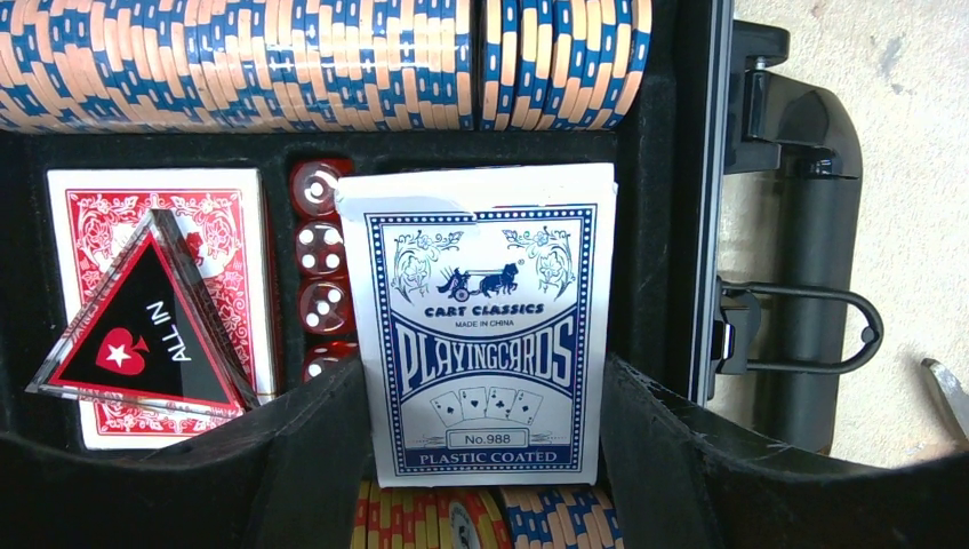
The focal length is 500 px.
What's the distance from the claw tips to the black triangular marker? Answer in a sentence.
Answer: The fingertips are 10.3 centimetres from the black triangular marker.
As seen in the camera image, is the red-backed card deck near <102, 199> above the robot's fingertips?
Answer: Yes.
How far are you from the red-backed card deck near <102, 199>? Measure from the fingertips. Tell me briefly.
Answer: Roughly 12.7 centimetres.
